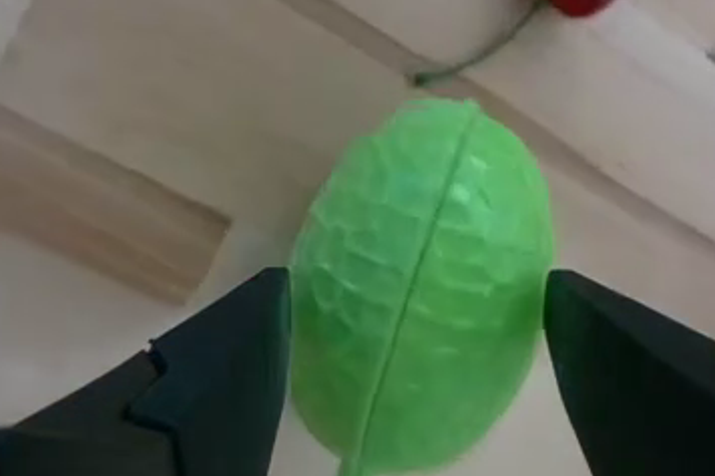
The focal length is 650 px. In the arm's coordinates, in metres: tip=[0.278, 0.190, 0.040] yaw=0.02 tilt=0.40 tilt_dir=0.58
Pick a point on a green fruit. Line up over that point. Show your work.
Green fruit: at (420, 314)
Where the gripper would land: (421, 296)
Gap right in the picture ~ -0.002 m
Gap up in the picture ~ -0.001 m
Picture right, in the arm's axes = (cos(yaw), sin(yaw)) = (cos(0.02), sin(0.02)) = (1.000, 0.020)
Picture up, in the arm's axes = (-sin(yaw), cos(yaw)) = (-0.020, 1.000)
Move = gap right * picture right + gap up * picture up = -0.002 * (1.000, 0.020) + (-0.001) * (-0.020, 1.000) = (-0.002, -0.001) m
Goal = tip + move = (0.278, 0.190) + (-0.002, -0.001) = (0.276, 0.189) m
Length of the move = sqrt((-0.002)**2 + (-0.001)**2) = 0.002 m
Lined up before the move (within 0.02 m)? 0.002 < 0.02, so yes
